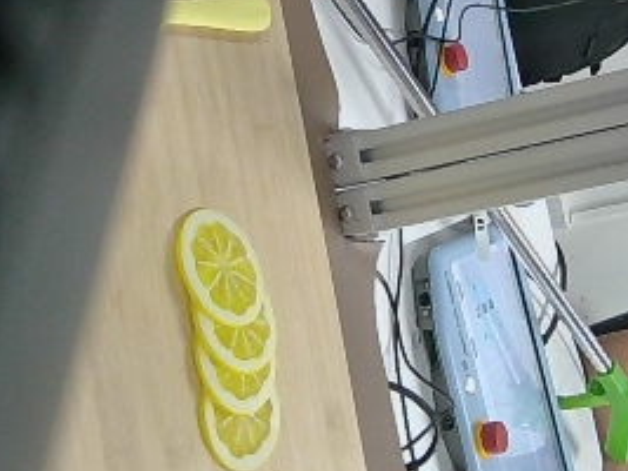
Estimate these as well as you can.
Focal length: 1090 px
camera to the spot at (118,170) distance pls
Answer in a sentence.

The estimated depth of the spot at (118,170) from the camera is 13.3 centimetres.

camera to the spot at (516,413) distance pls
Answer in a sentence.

The estimated depth of the spot at (516,413) from the camera is 106.8 centimetres.

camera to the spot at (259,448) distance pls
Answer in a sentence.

The estimated depth of the spot at (259,448) from the camera is 53.9 centimetres.

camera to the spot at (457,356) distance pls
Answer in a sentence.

The estimated depth of the spot at (457,356) from the camera is 97.1 centimetres.

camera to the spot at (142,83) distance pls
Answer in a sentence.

The estimated depth of the spot at (142,83) from the camera is 13.1 centimetres.

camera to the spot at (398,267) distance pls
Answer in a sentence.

The estimated depth of the spot at (398,267) from the camera is 96.6 centimetres.

